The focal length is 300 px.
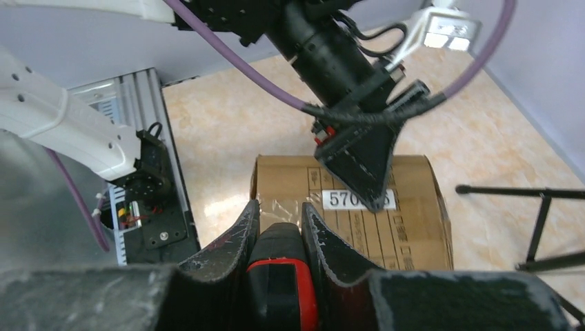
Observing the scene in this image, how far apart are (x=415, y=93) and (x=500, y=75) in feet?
2.01

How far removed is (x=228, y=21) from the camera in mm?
219

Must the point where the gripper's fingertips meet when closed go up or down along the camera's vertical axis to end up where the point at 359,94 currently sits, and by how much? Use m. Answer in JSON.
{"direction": "up", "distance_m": 0.081}

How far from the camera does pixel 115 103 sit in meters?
0.63

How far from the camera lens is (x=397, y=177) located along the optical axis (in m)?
0.30

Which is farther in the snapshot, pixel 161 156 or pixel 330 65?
pixel 161 156

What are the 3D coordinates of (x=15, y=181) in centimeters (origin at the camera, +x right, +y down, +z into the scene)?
(-51.9, 2.5, 55.1)

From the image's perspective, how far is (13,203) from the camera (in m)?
0.53

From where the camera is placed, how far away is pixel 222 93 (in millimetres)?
647

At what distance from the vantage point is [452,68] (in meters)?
0.68

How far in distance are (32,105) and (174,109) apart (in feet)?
1.14

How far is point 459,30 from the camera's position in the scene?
0.23 m

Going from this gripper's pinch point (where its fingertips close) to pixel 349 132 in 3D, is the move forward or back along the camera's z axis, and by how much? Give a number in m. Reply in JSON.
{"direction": "forward", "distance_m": 0.087}

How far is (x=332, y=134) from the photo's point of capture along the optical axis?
262 millimetres

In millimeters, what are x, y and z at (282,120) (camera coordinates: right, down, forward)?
(-21, -97, 616)

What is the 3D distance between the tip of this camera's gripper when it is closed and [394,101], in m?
0.14

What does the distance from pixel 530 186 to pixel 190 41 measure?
75.3cm

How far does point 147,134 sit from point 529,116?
741 millimetres

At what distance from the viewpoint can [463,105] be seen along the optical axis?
635 millimetres

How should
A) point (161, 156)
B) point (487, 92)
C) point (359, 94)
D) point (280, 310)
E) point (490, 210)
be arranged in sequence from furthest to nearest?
1. point (487, 92)
2. point (490, 210)
3. point (161, 156)
4. point (359, 94)
5. point (280, 310)

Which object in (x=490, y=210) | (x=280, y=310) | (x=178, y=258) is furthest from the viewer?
(x=490, y=210)

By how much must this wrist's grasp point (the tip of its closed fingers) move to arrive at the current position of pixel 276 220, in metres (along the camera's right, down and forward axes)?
(-0.011, 0.029, 0.130)

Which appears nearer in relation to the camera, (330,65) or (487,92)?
(330,65)

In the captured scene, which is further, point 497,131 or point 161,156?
point 497,131

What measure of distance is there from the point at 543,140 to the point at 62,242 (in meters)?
0.93

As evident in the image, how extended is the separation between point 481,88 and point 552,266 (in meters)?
0.40

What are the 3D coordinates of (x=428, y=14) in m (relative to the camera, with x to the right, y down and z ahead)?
(0.100, -0.113, 0.219)
